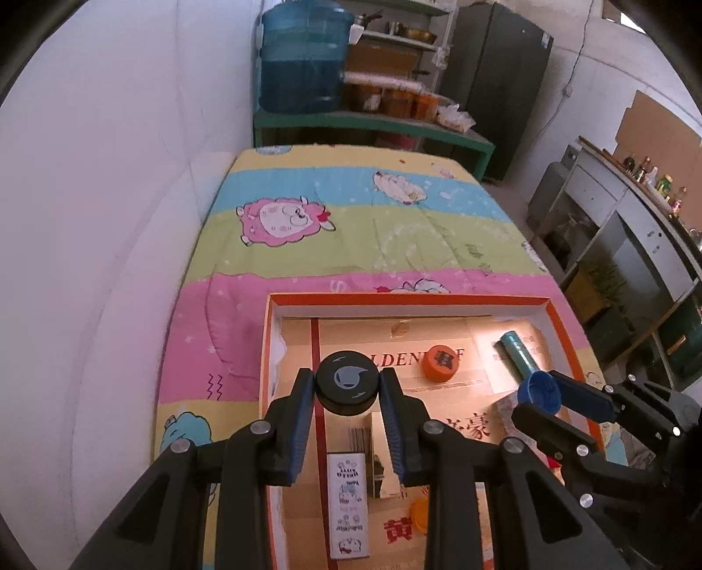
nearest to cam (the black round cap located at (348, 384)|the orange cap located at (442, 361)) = black round cap
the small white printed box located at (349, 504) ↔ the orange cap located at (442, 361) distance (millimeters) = 130
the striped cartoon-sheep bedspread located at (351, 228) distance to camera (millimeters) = 319
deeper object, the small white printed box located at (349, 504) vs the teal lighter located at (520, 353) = teal lighter
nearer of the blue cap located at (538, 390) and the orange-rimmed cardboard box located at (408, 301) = blue cap
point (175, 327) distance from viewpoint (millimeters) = 213
